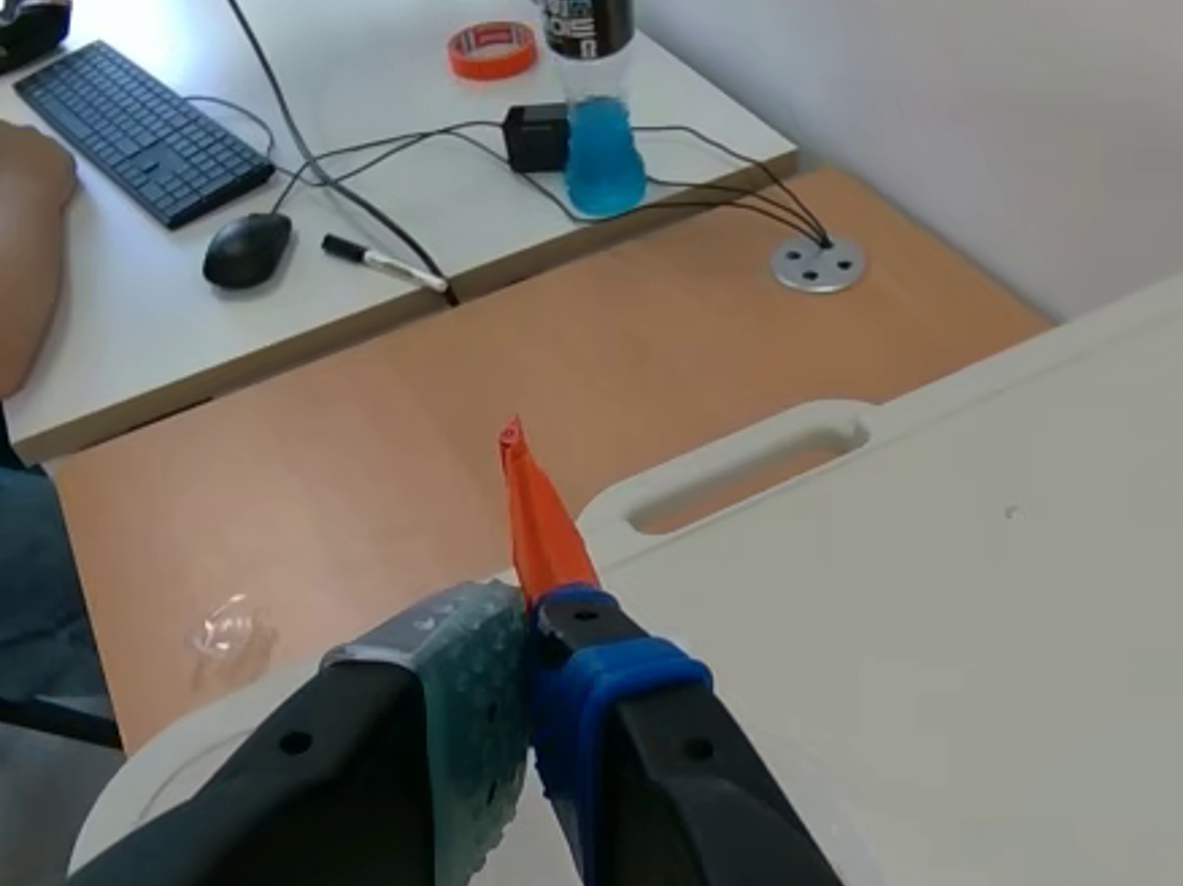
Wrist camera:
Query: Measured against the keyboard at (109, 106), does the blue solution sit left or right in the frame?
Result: right
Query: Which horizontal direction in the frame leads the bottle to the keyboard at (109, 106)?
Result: left
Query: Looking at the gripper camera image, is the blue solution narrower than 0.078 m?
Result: Yep.
